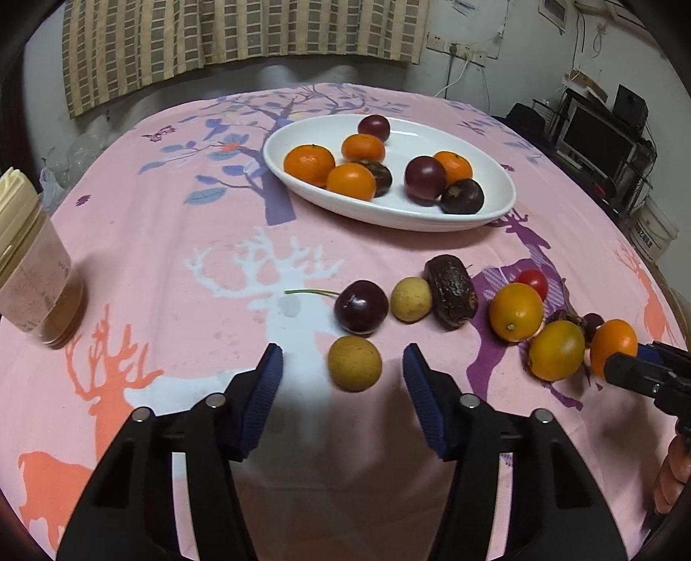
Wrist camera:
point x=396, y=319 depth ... 6.1 inches
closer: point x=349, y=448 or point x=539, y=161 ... Point x=349, y=448
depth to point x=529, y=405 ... 4.7 inches
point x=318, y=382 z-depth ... 5.0 inches
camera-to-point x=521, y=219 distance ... 9.5 inches
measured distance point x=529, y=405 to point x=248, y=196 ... 10.6 inches
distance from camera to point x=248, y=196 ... 8.6 inches
